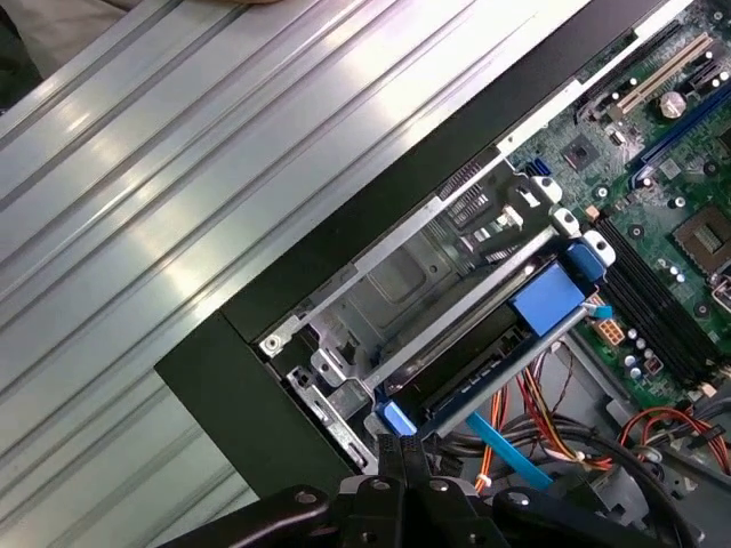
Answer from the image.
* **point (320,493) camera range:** 10 centimetres.
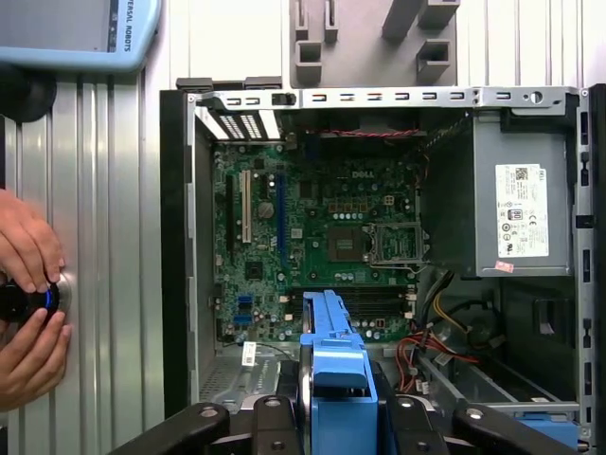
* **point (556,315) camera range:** 31 centimetres.
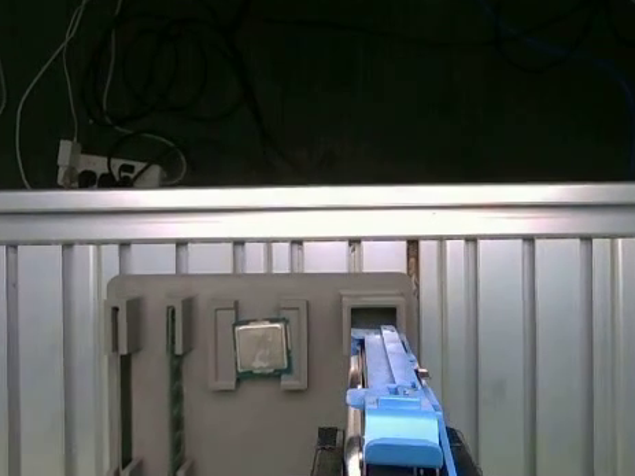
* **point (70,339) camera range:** 39 centimetres.
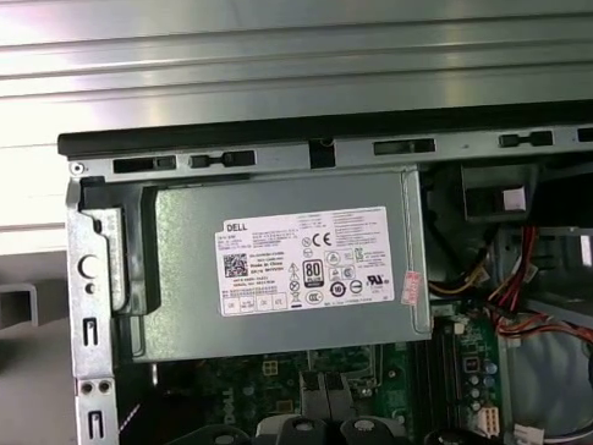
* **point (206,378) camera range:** 35 centimetres.
